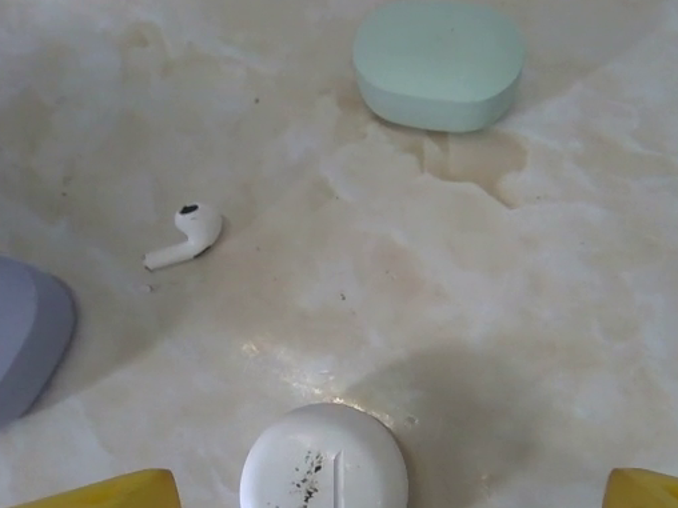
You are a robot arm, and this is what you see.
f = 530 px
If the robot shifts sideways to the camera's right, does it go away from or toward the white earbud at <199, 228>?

away from

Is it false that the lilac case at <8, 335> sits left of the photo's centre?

no

